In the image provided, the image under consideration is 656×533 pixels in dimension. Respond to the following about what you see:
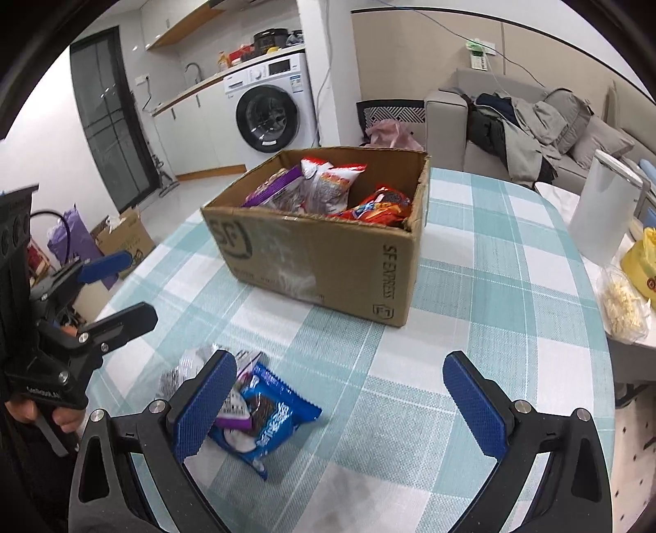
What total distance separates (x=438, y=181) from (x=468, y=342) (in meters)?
0.36

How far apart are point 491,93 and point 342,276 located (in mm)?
1987

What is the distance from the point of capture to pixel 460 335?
23.1 centimetres

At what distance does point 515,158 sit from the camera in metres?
0.88

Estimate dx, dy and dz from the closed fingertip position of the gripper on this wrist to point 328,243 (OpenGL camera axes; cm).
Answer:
(-1.0, 6.8, -6.6)

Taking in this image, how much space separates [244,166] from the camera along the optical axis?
2.02 metres

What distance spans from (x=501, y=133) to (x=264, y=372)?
136.4 centimetres

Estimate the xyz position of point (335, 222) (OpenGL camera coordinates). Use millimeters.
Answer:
(-3, 44, -178)

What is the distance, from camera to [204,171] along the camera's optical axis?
2.22m

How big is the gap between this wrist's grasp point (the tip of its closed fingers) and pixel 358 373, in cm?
10.2

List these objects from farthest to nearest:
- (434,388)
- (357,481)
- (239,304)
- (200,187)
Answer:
1. (200,187)
2. (239,304)
3. (434,388)
4. (357,481)

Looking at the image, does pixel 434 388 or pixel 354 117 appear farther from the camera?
pixel 354 117

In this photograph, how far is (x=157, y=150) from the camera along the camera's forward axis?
2066 mm

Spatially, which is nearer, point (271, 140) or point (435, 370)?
point (435, 370)

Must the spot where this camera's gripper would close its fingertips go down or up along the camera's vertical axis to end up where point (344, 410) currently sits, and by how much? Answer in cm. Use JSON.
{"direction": "down", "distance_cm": 7.2}

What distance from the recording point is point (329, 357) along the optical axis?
0.23 m

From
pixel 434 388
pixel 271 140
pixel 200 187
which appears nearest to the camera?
pixel 434 388

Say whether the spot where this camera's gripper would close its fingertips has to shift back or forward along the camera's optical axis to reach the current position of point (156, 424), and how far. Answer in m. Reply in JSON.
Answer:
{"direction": "back", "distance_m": 0.077}

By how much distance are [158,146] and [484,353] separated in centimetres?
338.3

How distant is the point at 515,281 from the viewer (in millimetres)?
266

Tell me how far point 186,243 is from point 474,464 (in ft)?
1.72

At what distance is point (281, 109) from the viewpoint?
4.871 feet

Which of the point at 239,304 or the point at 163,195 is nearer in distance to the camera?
the point at 239,304

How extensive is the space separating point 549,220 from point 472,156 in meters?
0.95

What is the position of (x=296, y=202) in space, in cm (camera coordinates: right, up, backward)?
(-4.4, 8.2, -24.3)

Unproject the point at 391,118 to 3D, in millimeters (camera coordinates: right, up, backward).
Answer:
(408, 1318, -1662)

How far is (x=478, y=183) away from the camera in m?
0.45
